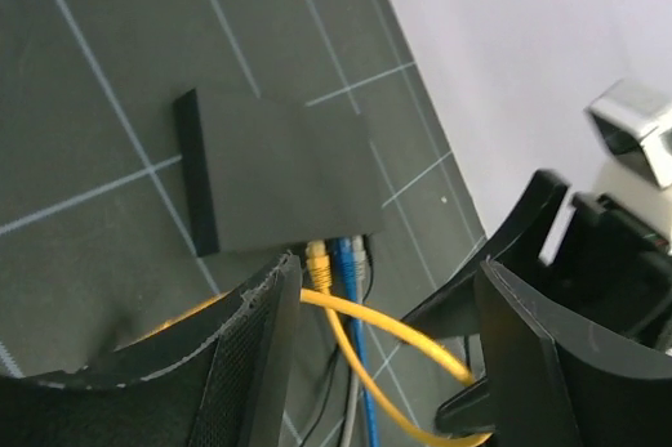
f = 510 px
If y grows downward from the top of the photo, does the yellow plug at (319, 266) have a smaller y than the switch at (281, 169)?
no

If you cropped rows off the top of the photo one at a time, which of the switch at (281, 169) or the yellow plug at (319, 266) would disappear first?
the switch

